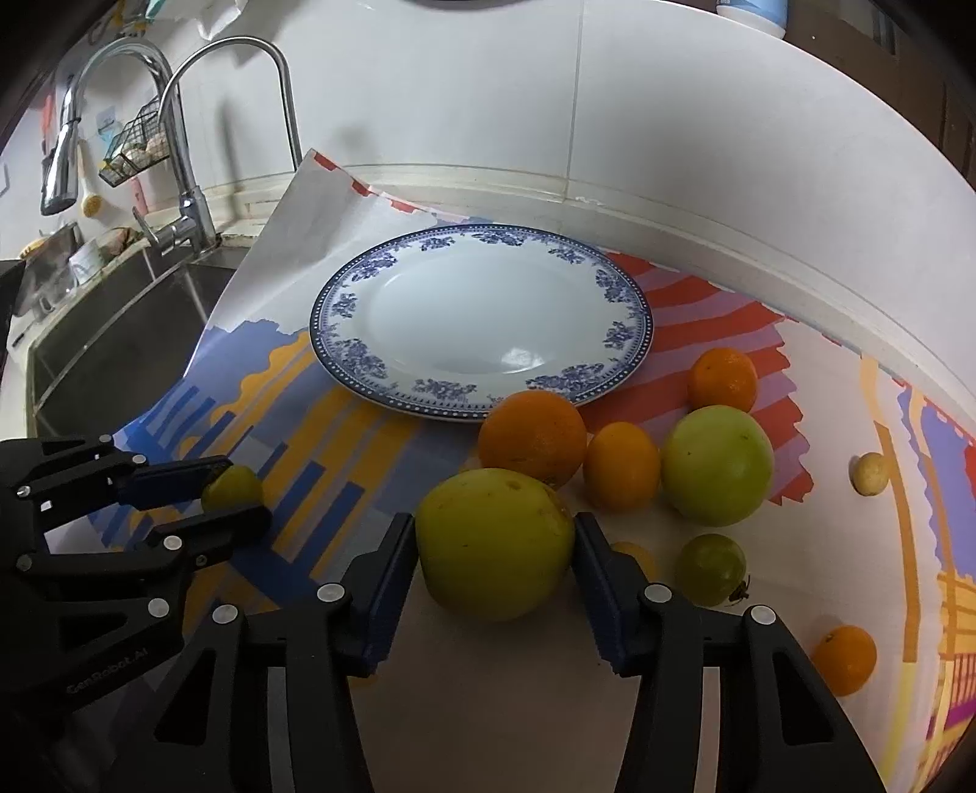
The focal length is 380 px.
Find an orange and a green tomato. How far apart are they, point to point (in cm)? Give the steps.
Orange: pixel (534, 433), depth ≈ 12.6 cm
Green tomato: pixel (709, 571), depth ≈ 10.8 cm
Difference in the image plane ≈ 7.8 cm
Depth difference = 12.6 − 10.8 = 1.8 cm
Distance = √(difference in the image plane² + depth difference²) = √(7.8² + 1.8²) = 8.0 cm
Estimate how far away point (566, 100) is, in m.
0.213
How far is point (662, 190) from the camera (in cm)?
24.0
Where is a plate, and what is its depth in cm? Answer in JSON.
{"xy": [445, 320], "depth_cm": 22.4}
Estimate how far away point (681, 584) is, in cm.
11.7
